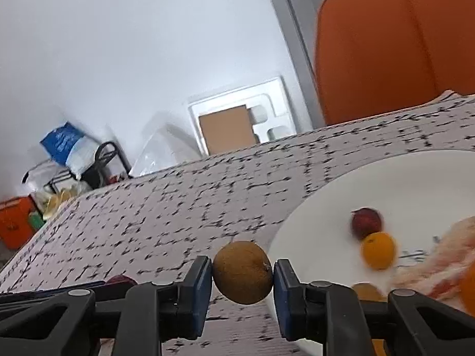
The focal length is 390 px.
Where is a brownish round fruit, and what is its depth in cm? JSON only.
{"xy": [241, 267], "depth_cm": 12.6}
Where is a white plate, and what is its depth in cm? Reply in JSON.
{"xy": [421, 193], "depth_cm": 27.9}
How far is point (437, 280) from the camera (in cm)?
19.9
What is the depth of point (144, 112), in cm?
188.3
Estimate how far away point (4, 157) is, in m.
2.173
